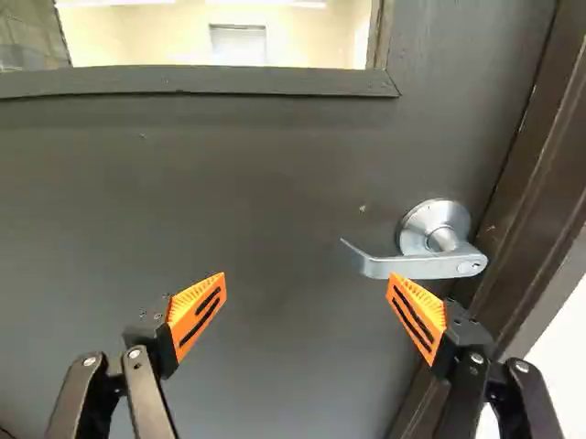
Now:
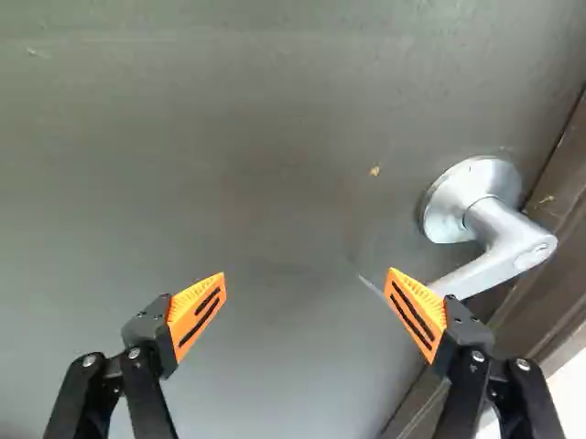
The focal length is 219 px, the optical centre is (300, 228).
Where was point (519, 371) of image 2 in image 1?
on the gripper
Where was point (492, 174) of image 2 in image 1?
[447, 211]
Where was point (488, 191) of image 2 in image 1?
[444, 223]
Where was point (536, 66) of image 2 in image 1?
[473, 140]
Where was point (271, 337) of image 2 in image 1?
[279, 332]
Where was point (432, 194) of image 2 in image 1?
[404, 222]
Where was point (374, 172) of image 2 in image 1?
[361, 209]
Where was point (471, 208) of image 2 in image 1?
[432, 234]
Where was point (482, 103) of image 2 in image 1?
[436, 164]
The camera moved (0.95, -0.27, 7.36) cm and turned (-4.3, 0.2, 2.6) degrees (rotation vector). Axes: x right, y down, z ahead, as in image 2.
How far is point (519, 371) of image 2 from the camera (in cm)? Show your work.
In image 1: it moves with the camera, so can't triangulate
Estimated depth ≈ 9.4 cm
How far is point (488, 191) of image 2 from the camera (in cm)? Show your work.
In image 1: (444, 223)
Lens distortion: small
Corrected for the turn = (444, 223) rotated by (4.3, -0.2, -2.6) degrees = (443, 200)
Parallax in x = 443 − 488 = -45 px
Pixels from centre = 443 − 300 = 143 px
Depth = (focal length × move right − pixels from centre × move ahead) ÷ parallax = (219 × 0.95 − 143 × 7.36) ÷ (-45) = (208.05 − 1052.48) ÷ (-45) = -844.43 ÷ (-45) = 18.8 cm
